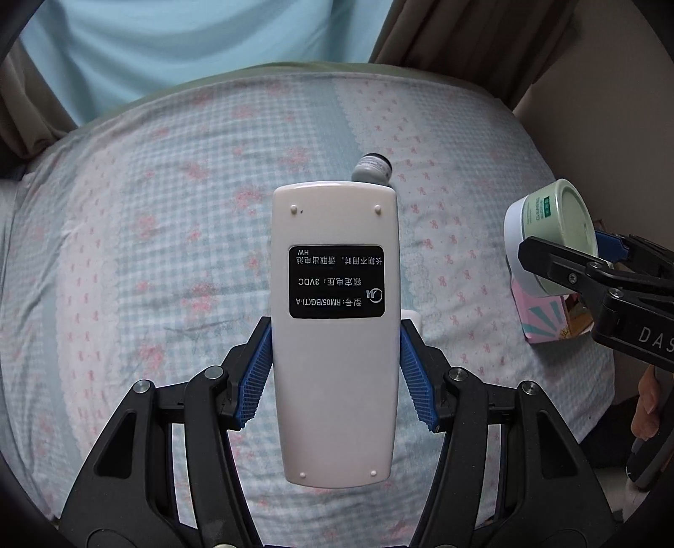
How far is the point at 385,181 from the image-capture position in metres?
0.36

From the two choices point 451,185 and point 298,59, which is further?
point 298,59

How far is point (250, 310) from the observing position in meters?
0.31

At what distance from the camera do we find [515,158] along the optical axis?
0.50 m

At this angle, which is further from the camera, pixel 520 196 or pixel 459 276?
pixel 520 196

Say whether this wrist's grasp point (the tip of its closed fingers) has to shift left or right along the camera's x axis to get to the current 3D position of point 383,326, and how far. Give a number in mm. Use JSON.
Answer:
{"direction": "right", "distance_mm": 19}

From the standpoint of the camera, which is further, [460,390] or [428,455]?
[428,455]

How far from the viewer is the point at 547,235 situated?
0.10 meters

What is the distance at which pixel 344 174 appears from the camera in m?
0.40

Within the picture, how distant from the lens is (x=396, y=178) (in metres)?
0.41

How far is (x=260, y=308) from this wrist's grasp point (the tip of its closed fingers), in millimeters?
206

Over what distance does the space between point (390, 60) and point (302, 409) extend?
83.4 cm

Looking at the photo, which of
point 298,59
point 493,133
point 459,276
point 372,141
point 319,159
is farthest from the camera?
point 298,59

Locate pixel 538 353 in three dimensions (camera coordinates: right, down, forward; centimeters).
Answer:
(35.8, 16.9, 33.6)

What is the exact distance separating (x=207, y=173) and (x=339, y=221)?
352mm

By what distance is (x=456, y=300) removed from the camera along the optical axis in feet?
1.16

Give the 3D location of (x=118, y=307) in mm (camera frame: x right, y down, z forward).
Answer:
(-316, 71, 270)

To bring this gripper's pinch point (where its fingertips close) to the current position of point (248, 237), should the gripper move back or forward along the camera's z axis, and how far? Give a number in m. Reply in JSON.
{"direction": "forward", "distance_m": 0.209}

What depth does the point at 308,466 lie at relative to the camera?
0.311ft

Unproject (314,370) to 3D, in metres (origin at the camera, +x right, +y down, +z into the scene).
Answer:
(-0.010, 0.046, 0.101)

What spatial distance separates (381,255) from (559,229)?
9.5cm

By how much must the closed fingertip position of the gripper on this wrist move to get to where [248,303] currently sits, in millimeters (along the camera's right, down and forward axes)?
(-111, 21, 179)

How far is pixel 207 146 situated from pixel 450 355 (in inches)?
20.23

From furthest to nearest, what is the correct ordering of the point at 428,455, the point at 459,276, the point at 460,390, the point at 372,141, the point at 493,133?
the point at 493,133
the point at 372,141
the point at 459,276
the point at 428,455
the point at 460,390

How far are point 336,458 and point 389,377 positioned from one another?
4.9 centimetres

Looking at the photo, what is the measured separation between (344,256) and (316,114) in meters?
0.43

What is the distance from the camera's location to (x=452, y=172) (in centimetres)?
43.8
